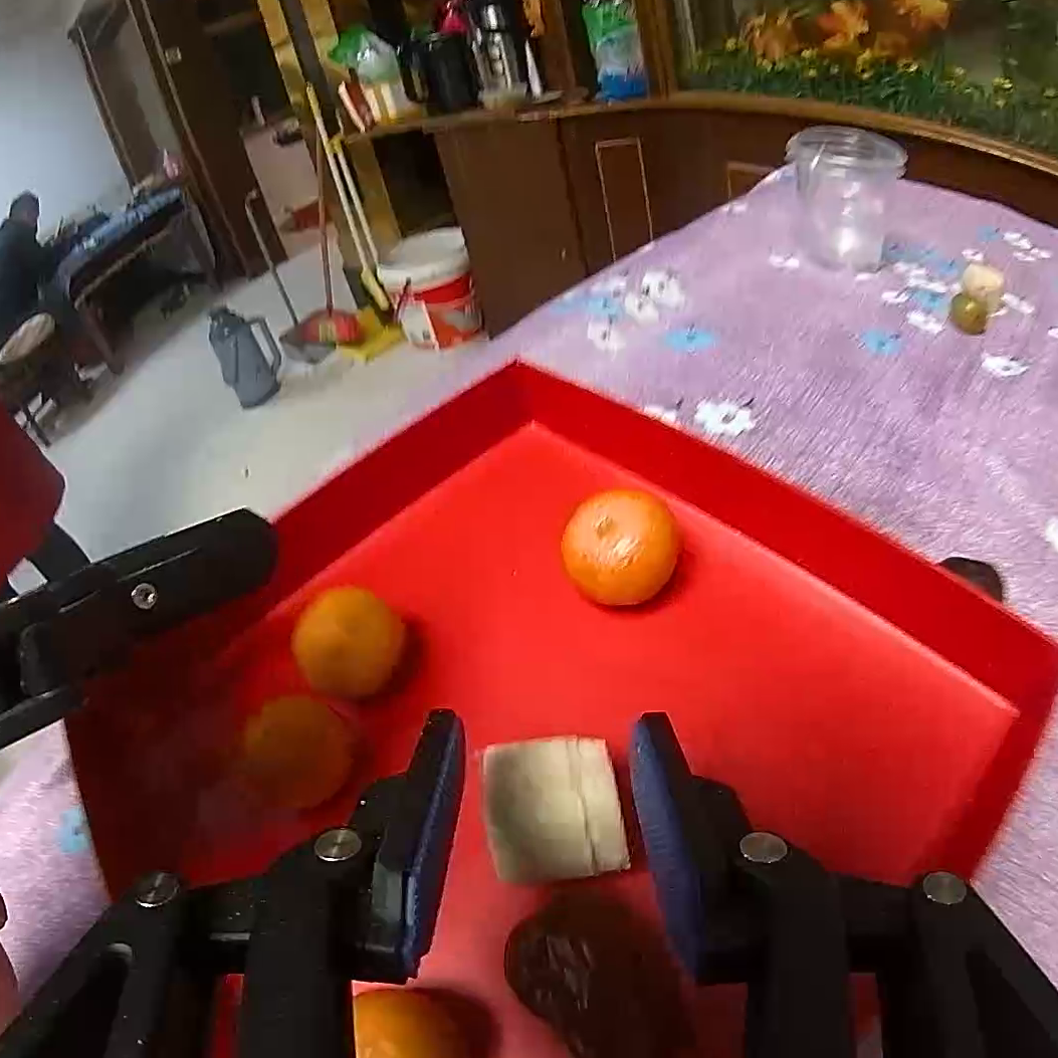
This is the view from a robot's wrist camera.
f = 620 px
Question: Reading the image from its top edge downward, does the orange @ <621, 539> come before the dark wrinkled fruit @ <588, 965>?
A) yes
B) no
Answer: A

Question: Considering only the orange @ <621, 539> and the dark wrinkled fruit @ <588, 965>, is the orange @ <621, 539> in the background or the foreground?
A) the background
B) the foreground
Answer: A

